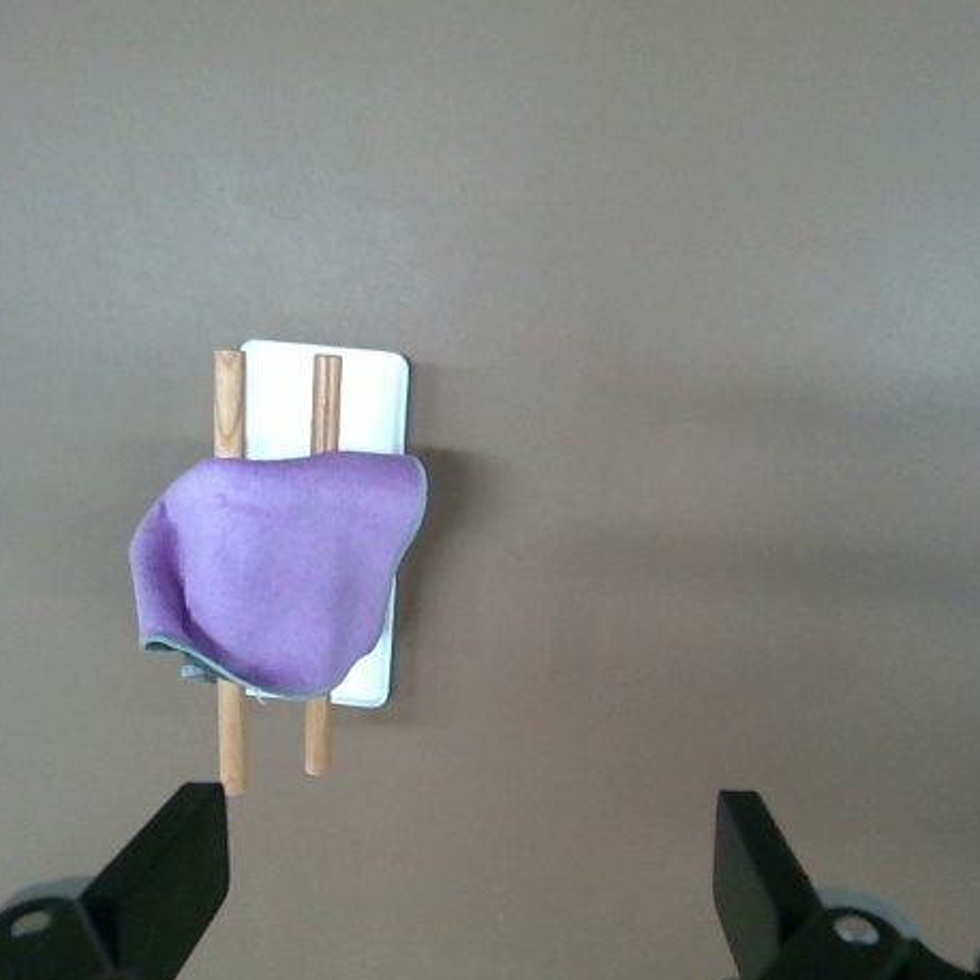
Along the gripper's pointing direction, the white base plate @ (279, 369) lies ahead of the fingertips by 37.3 cm.
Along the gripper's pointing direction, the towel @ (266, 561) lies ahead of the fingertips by 26.4 cm.
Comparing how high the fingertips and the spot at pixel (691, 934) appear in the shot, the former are higher.
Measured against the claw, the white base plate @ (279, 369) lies left.
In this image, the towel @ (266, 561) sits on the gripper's left.
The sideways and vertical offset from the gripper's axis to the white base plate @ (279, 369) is 14.7 cm to the left and 12.7 cm up.
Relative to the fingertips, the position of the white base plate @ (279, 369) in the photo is higher.
